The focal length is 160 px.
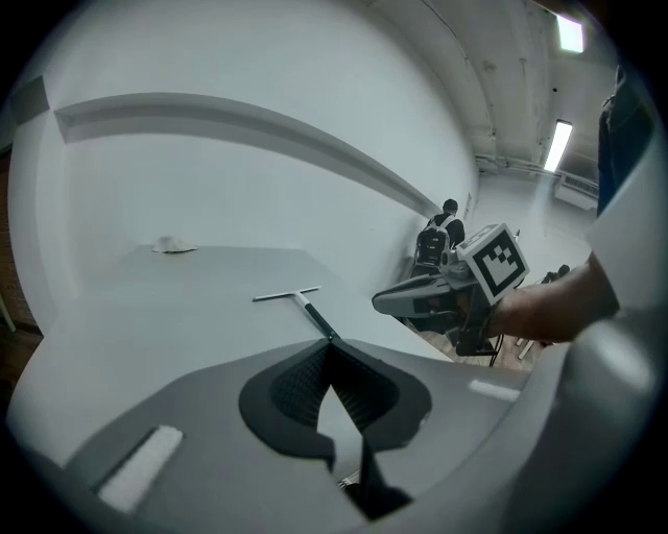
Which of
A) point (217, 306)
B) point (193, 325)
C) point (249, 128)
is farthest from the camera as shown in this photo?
point (249, 128)

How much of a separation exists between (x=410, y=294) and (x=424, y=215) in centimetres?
209.6

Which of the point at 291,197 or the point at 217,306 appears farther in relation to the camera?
the point at 291,197

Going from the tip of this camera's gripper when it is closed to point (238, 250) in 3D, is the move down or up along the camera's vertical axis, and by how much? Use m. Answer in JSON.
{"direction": "up", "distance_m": 0.131}

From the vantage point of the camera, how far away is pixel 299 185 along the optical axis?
0.895 metres

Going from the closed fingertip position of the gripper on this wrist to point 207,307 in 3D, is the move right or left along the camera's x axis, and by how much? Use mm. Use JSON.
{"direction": "left", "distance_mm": 329}

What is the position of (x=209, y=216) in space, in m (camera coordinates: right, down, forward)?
(-0.635, -0.257, 0.691)

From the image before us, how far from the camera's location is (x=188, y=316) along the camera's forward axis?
293 millimetres

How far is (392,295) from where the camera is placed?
190mm

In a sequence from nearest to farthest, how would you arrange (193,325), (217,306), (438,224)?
(193,325), (217,306), (438,224)

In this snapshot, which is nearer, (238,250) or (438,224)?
(238,250)

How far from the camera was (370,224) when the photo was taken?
1.349 meters

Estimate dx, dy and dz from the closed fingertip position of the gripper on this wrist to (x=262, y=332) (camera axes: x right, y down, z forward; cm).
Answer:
(-16.2, 10.0, 21.8)

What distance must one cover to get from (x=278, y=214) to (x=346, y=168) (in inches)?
22.80

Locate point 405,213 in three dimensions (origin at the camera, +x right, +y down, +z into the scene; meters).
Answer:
(0.818, -0.565, 1.571)

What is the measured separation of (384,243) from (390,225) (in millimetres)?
192

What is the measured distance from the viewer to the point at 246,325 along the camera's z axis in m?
0.332

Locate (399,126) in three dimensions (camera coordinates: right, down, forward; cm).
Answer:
(53.9, -108.4, 93.6)

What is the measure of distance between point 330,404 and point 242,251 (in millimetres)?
796

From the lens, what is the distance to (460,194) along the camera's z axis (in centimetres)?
207.1

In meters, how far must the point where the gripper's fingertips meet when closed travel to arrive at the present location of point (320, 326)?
0.299

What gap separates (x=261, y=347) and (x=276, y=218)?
30.94 inches

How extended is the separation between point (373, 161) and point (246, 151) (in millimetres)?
804

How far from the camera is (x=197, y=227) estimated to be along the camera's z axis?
2.223 feet

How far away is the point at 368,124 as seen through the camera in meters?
0.813

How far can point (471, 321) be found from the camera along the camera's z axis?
136 mm
